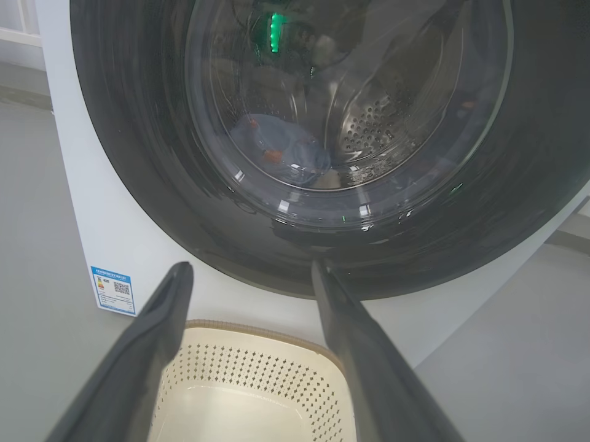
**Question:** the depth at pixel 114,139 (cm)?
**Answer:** 25.9 cm.

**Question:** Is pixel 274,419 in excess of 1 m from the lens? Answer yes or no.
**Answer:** No.

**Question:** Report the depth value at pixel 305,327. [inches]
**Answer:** 18.8 in.

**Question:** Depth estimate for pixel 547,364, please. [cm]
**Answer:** 73.0 cm.

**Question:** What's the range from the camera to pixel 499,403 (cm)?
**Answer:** 59.8 cm.

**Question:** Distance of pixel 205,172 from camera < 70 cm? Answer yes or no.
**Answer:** Yes.

